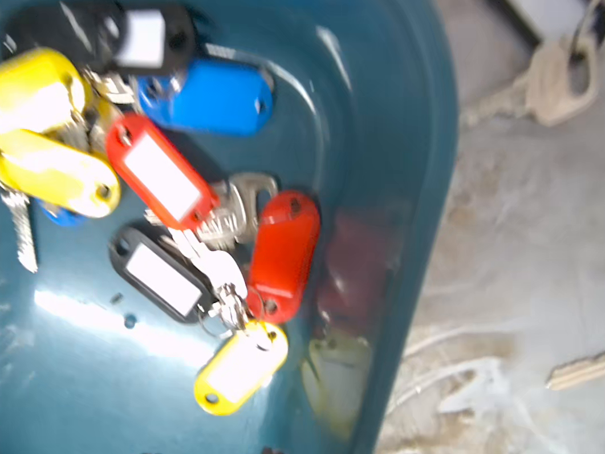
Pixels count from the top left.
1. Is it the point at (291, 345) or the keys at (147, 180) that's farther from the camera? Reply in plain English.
Seen from the camera, of the point at (291, 345) and the keys at (147, 180) the further one is the point at (291, 345).
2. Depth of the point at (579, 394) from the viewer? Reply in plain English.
The photo places the point at (579, 394) at a depth of 18.2 cm.
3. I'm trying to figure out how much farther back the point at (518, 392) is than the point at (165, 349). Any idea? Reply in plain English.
Behind the point at (165, 349), at a greater camera distance, sits the point at (518, 392), by 2.5 cm.
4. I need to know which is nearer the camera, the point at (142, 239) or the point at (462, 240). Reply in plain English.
Between the point at (142, 239) and the point at (462, 240), the one that comes first in depth is the point at (142, 239).
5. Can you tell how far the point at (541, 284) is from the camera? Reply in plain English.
The depth at the point at (541, 284) is 17.3 cm.
